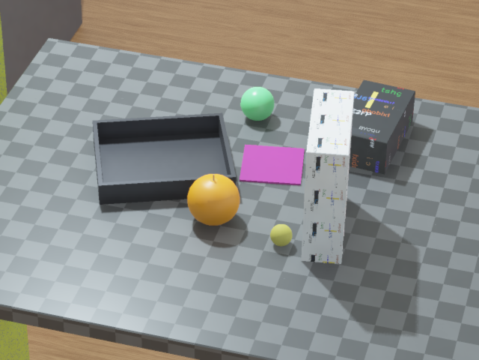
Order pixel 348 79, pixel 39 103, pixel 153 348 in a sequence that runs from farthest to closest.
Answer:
pixel 348 79, pixel 39 103, pixel 153 348

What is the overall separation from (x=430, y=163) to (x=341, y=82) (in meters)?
1.73

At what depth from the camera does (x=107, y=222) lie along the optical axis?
2459 mm

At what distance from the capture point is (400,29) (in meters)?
4.54

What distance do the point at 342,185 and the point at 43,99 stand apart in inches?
26.16

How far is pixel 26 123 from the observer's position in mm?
2672

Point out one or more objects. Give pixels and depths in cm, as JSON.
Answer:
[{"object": "box", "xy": [379, 124], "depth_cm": 257.5}]

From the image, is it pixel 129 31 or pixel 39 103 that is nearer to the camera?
pixel 39 103

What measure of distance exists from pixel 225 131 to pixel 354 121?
0.687 feet

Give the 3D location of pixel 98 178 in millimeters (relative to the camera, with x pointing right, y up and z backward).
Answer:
(-220, 3, -2488)

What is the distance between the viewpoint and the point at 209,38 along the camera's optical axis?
14.705ft

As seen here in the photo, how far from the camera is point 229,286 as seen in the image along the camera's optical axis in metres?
2.34

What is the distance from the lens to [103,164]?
101.40 inches

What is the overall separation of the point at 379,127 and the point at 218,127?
0.894 ft

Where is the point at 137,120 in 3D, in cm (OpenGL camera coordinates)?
(-16.8, 9.8, -261.8)

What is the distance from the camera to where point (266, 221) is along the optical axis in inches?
97.12

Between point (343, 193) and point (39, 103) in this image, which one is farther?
point (39, 103)

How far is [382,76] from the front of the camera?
4.34 metres
